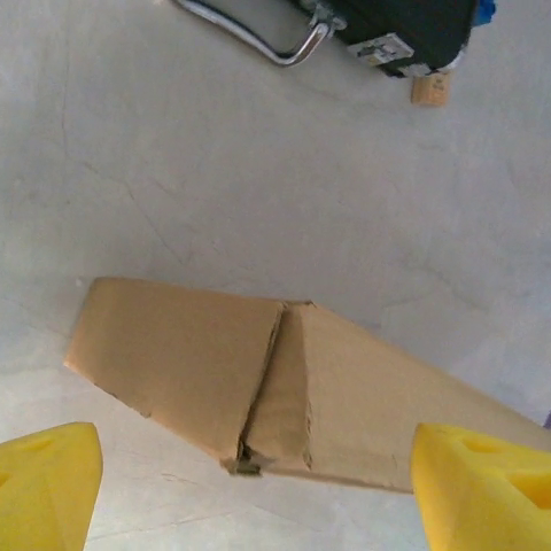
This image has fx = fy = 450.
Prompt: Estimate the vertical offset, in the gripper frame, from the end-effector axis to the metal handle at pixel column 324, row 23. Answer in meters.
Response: 0.092 meters up

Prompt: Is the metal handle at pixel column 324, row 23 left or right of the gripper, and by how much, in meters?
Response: 0.043 meters to the right

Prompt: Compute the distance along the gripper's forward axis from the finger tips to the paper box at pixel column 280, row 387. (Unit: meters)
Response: 0.034 meters

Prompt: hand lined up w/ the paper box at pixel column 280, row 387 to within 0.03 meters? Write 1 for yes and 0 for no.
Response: 1

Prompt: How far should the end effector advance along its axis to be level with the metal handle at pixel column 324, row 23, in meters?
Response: 0.246 meters

